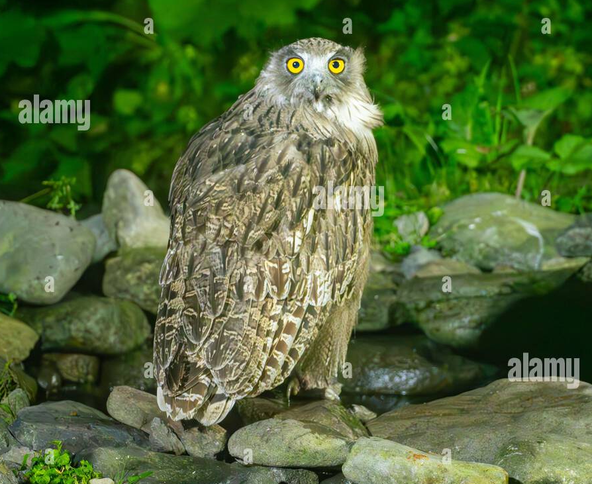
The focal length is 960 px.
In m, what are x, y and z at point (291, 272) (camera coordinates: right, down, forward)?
(-0.02, 0.11, 3.58)

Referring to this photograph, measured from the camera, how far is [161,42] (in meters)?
7.32

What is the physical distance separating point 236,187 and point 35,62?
4.12 metres

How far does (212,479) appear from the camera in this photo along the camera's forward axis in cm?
334

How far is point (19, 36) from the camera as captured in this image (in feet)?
23.5

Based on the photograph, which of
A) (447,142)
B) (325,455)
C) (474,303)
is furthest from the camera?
(447,142)

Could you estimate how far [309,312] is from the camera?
3.67 m

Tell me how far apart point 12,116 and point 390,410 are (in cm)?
426

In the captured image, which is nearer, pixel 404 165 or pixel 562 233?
pixel 562 233

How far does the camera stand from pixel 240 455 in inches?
140

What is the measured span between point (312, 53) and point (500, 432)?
163 centimetres

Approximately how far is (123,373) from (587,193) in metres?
3.65

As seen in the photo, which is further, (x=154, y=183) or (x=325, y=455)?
(x=154, y=183)

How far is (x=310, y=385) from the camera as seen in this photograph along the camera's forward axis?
4.28 metres

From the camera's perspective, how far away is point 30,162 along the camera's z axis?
23.7 ft

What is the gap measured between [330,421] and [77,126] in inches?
167

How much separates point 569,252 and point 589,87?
2427mm

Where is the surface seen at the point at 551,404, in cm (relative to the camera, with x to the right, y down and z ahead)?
(105, 67, 390)

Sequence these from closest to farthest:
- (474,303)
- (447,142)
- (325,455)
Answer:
(325,455) → (474,303) → (447,142)

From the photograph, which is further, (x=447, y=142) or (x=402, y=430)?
(x=447, y=142)

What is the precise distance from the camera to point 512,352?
16.3 feet

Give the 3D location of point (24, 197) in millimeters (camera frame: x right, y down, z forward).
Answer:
(-1973, -324, 7115)

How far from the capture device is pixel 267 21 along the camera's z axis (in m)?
7.06
